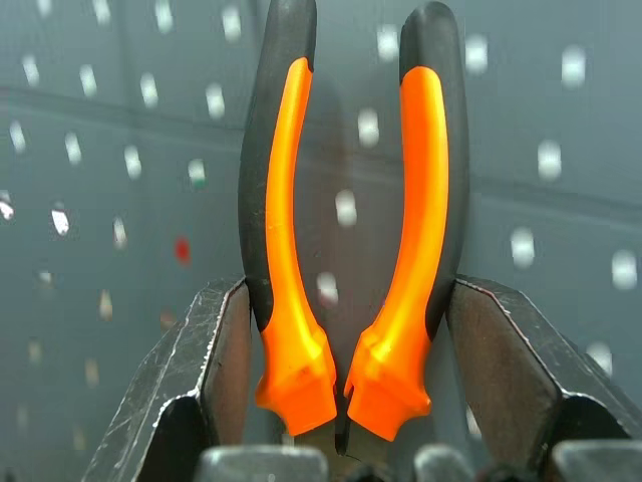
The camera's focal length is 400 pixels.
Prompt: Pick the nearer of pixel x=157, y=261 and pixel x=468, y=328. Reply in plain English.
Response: Checking pixel x=157, y=261 against pixel x=468, y=328, the one with less depth is pixel x=468, y=328.

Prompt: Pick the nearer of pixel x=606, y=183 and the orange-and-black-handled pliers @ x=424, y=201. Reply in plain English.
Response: Checking pixel x=606, y=183 against the orange-and-black-handled pliers @ x=424, y=201, the one with less depth is the orange-and-black-handled pliers @ x=424, y=201.

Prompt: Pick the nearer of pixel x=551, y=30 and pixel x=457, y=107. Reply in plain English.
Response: Checking pixel x=551, y=30 against pixel x=457, y=107, the one with less depth is pixel x=457, y=107.

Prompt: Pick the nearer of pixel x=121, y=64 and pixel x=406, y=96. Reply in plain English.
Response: Checking pixel x=121, y=64 against pixel x=406, y=96, the one with less depth is pixel x=406, y=96.

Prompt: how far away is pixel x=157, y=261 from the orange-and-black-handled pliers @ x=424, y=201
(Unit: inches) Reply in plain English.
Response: As the crow flies, the orange-and-black-handled pliers @ x=424, y=201 to pixel x=157, y=261 is 3.7 inches.

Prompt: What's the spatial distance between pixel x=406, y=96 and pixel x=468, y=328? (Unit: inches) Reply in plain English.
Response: The straight-line distance between pixel x=406, y=96 and pixel x=468, y=328 is 2.2 inches.

